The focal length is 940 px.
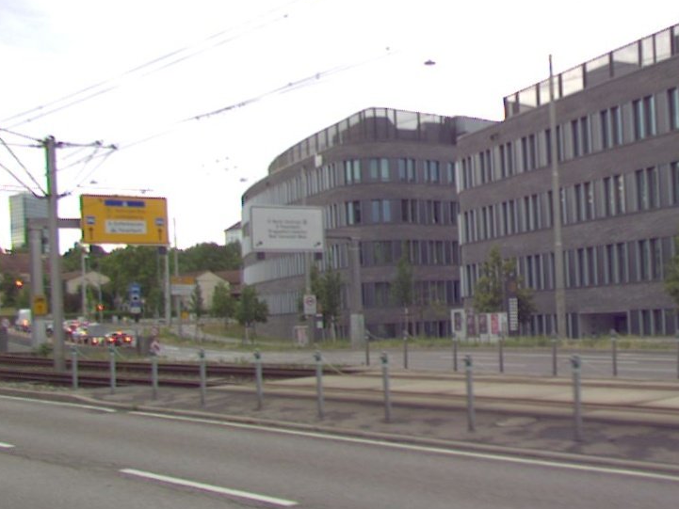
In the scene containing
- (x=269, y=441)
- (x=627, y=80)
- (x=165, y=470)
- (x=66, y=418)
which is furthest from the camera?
(x=66, y=418)

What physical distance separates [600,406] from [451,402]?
2954mm

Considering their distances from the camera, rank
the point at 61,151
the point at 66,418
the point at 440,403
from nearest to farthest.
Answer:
1. the point at 440,403
2. the point at 66,418
3. the point at 61,151

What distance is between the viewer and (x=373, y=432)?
1271cm

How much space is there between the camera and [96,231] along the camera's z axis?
169ft

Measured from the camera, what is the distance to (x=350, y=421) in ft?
45.9

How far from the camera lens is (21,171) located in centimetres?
3296

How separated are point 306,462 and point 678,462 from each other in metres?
4.21

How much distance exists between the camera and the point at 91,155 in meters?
34.9

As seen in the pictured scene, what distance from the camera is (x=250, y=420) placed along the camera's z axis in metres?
15.2

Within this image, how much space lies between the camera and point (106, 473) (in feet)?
35.1

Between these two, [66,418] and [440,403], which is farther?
[66,418]

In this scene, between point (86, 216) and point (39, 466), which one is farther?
point (86, 216)

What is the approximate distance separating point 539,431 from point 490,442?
2.54ft

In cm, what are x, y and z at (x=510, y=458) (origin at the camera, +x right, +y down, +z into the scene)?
(189, 219, 1012)

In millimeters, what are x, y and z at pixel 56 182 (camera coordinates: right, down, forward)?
(-9199, -2233, 34030)

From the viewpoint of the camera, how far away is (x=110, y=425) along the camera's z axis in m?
15.9

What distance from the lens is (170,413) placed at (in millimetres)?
17085

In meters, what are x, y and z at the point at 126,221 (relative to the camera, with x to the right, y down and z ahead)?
(-10.73, -1.58, 52.24)

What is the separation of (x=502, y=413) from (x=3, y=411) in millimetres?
10514

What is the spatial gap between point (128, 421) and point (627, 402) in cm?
858

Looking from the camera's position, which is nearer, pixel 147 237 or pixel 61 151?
pixel 61 151

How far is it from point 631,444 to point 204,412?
8641 millimetres
